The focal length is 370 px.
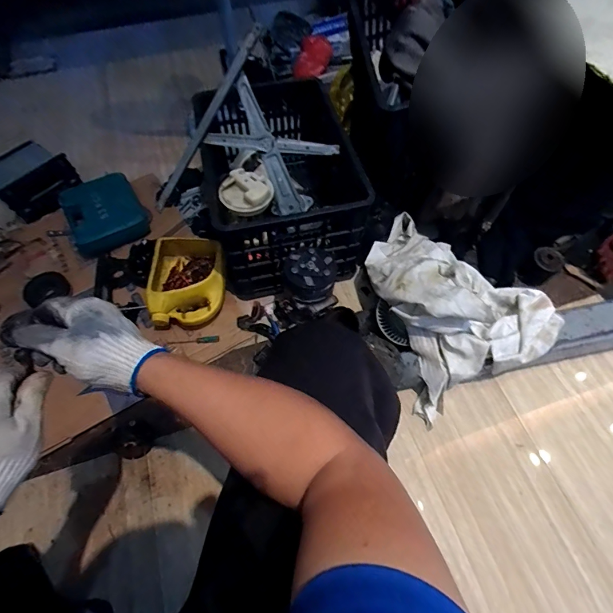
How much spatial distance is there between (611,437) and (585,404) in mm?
79

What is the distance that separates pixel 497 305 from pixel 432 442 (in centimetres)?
35.0

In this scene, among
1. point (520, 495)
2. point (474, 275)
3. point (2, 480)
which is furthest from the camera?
point (474, 275)

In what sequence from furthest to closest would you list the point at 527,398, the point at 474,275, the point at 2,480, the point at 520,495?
the point at 474,275, the point at 527,398, the point at 520,495, the point at 2,480

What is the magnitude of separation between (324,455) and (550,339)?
0.702m

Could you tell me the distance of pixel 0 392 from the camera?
0.348m

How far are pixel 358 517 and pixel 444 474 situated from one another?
62.0 cm

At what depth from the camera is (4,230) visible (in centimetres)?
96.0

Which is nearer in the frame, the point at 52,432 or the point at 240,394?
the point at 240,394

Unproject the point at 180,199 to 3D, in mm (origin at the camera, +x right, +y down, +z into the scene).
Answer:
(-373, -316, 1089)

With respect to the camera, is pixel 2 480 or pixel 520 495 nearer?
pixel 2 480

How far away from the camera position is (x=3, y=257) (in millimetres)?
938

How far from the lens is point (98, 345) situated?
34.4cm

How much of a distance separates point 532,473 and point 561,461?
73 millimetres

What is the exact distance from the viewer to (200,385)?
13.61 inches

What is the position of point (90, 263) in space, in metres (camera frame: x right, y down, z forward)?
(-0.573, -0.115, 0.975)

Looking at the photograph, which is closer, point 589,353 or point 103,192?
point 589,353

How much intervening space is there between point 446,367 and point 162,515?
2.109 feet

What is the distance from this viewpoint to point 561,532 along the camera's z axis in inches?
28.54

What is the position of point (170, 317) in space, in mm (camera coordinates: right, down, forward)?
(-318, 27, 864)

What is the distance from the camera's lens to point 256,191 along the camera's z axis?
80.6cm

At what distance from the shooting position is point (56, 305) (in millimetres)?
361

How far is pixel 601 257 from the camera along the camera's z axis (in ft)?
3.244
